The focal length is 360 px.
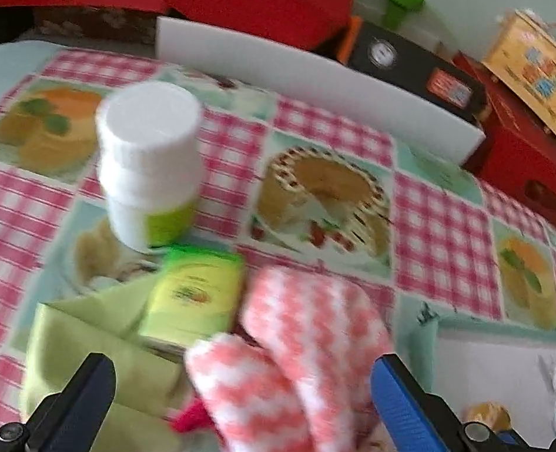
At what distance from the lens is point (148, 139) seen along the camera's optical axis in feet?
0.48

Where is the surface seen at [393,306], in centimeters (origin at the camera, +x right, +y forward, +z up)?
(8.6, 25.2, -5.7)

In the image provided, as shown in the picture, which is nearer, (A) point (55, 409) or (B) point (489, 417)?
(A) point (55, 409)

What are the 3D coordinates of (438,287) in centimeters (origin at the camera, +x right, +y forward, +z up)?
(13.3, 27.3, -4.7)

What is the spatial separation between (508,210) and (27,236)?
18.61 inches

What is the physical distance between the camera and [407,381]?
9.2 centimetres

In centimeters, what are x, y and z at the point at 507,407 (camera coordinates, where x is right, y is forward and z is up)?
(19.5, 22.6, -14.1)

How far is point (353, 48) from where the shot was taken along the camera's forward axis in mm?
349

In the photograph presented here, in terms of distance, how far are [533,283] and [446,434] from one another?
0.34 metres

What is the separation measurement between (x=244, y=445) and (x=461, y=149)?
1.360 feet

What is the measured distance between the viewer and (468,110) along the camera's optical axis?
38.8cm

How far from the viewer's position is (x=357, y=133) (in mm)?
346

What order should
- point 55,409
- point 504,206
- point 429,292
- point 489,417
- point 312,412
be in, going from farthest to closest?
point 504,206 > point 429,292 > point 489,417 > point 312,412 > point 55,409

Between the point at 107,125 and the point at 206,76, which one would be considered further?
the point at 206,76

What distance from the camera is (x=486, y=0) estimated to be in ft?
1.59

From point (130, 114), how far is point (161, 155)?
0.087 feet

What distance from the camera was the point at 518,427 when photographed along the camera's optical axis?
0.716 feet

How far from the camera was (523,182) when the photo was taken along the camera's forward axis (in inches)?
17.72

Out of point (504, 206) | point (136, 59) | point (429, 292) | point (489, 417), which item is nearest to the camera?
point (489, 417)

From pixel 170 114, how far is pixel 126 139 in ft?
0.08

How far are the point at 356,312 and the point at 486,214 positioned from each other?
242 mm

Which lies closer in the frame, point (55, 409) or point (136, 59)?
point (55, 409)

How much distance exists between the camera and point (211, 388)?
0.15m
